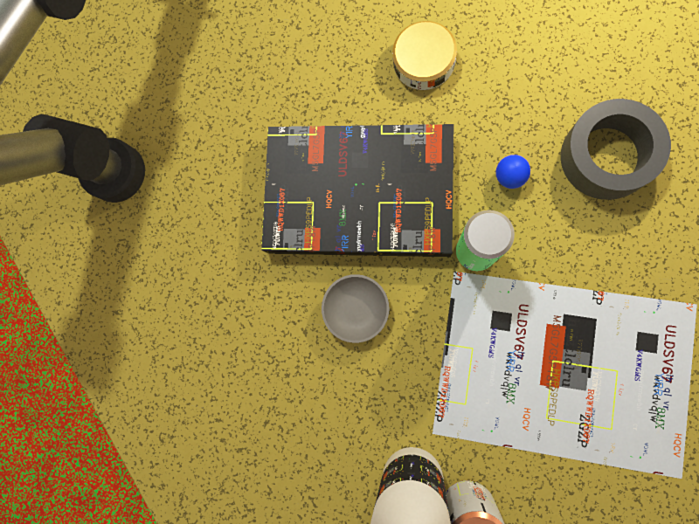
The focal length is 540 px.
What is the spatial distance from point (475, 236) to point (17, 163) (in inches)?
19.44

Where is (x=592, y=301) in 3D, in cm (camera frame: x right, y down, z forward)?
(30.7, 5.0, 67.6)

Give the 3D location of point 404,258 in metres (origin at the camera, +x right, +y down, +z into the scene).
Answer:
(0.073, -0.004, 0.713)

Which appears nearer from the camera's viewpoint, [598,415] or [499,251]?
[499,251]

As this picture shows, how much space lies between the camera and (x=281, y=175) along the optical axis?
0.714 meters

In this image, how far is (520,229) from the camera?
699 millimetres

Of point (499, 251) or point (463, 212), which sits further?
point (463, 212)

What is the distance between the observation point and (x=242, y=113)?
0.768 m

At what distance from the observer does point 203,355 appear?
2.404ft

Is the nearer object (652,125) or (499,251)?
(499,251)

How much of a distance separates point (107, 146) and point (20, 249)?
0.240m

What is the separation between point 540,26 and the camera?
72.8cm

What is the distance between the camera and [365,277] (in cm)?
69.4

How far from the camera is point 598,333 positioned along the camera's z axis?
671 mm

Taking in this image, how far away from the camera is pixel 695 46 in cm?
69.8

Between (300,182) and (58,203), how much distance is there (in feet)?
1.219

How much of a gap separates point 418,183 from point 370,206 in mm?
69
